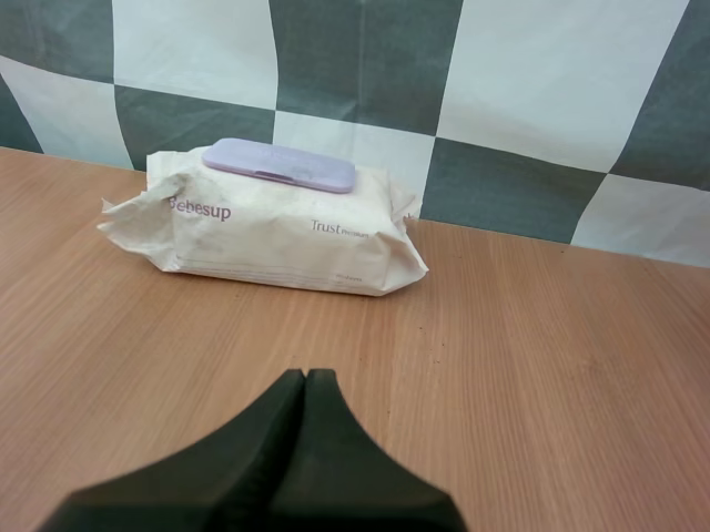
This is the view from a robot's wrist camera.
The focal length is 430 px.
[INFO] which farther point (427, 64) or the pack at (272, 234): Point (427, 64)
